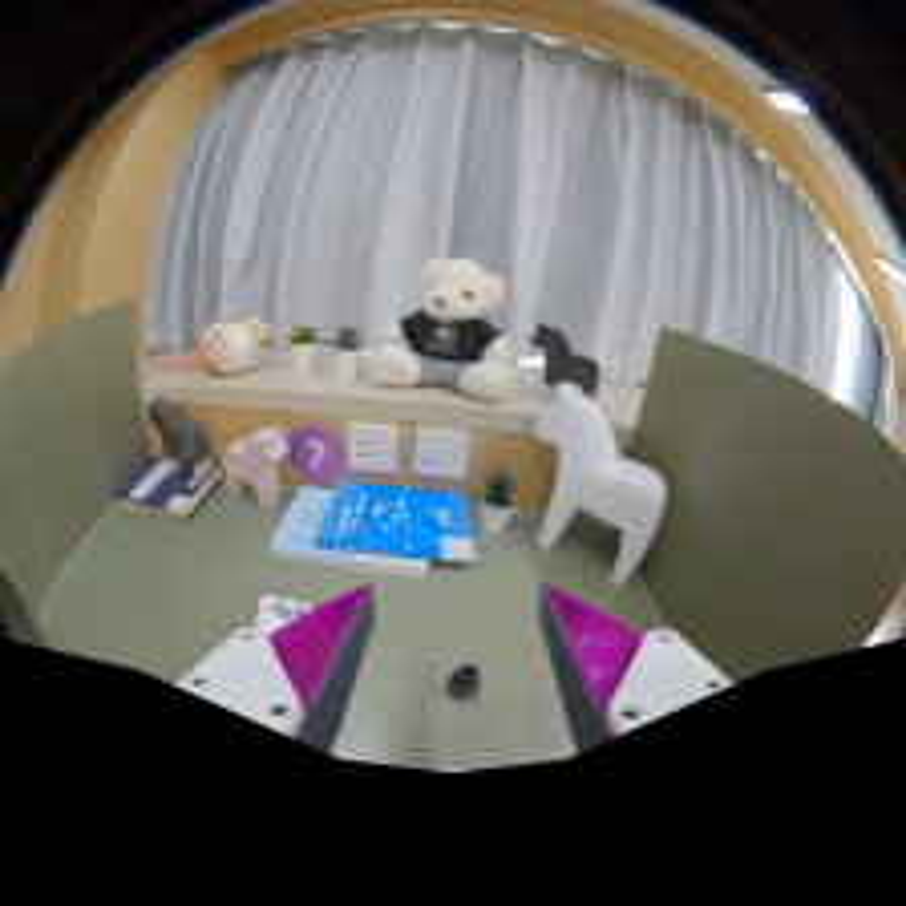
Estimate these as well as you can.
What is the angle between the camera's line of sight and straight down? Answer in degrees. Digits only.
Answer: 64
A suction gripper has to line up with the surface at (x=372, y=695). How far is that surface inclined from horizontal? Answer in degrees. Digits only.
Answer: 0
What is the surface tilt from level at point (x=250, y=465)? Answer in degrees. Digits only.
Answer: 87
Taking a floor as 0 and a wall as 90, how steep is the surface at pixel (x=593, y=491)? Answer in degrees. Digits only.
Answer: 88
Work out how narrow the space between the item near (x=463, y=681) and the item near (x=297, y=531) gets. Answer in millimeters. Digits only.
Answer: 189
